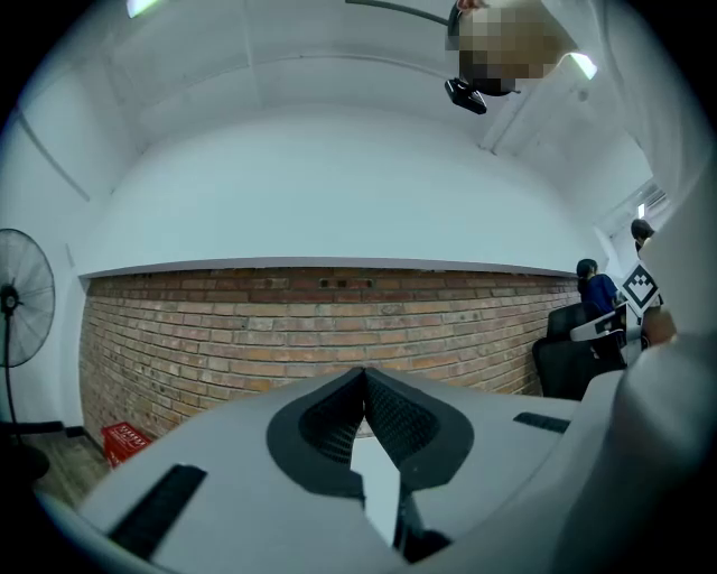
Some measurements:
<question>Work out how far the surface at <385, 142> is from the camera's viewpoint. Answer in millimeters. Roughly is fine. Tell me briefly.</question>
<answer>Maybe 888 mm.</answer>
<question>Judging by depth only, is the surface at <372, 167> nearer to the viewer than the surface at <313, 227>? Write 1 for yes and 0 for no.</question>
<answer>0</answer>
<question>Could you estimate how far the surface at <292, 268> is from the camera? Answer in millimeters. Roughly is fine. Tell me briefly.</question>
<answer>Looks like 690 mm.</answer>
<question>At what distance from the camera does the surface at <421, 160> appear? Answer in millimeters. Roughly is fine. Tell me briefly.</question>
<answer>Maybe 871 mm.</answer>
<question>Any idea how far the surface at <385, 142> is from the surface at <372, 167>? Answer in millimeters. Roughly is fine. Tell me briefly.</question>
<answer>They're about 335 mm apart.</answer>
